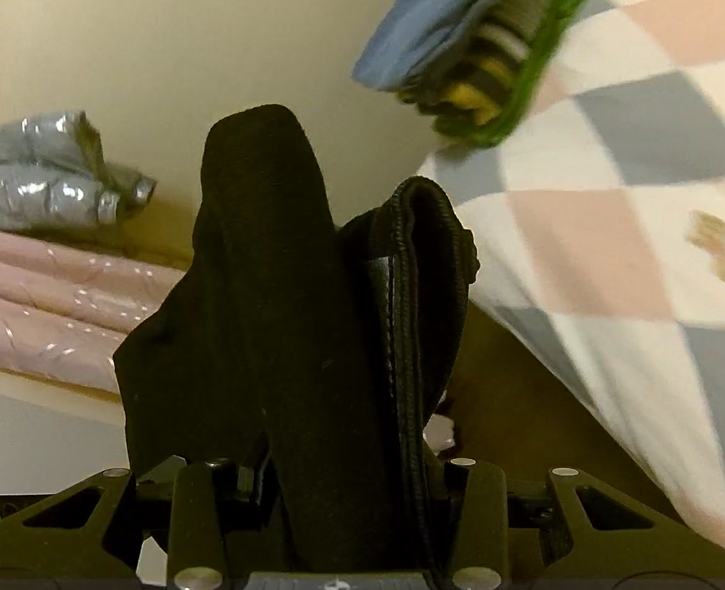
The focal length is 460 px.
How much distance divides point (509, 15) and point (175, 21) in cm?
113.9

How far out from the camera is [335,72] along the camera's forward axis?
1392 mm

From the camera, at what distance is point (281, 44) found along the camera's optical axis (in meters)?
1.303

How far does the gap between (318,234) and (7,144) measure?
1.192 meters

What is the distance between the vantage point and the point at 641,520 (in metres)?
0.065

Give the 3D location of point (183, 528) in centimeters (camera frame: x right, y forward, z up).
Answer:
(-2.8, 6.4, -3.7)

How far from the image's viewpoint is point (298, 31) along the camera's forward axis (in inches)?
51.06

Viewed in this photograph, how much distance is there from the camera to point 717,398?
0.843 feet

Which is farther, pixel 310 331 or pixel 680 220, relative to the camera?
pixel 680 220

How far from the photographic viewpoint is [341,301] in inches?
3.50

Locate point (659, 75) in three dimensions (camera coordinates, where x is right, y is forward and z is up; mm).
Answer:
(279, 341, 212)

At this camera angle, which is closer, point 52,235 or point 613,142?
point 613,142

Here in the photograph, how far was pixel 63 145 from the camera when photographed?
87.8cm

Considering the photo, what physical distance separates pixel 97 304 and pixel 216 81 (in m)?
0.799

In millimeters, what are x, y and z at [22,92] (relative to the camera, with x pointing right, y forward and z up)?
(-1065, 1110, 682)

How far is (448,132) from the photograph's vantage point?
0.567 meters

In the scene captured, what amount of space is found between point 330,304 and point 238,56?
1453 mm

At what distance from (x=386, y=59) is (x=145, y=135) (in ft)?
3.610

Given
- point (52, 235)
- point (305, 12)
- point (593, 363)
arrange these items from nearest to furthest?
point (593, 363)
point (52, 235)
point (305, 12)

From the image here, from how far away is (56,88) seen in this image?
1146mm

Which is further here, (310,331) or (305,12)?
(305,12)

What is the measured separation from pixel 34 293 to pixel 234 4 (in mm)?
1010

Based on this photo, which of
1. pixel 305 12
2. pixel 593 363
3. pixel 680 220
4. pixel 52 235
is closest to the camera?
pixel 680 220
